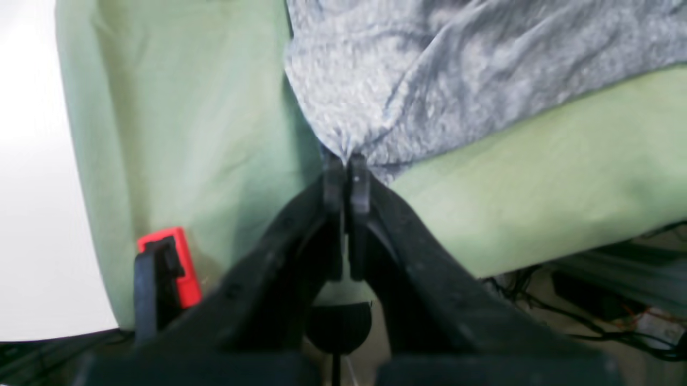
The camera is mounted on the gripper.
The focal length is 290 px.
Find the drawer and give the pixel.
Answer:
not in this picture
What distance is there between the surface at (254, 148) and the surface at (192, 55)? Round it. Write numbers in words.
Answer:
eight centimetres
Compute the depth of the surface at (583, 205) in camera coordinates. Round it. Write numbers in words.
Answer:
twenty-one centimetres
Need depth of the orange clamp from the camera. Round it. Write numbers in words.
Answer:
nineteen centimetres
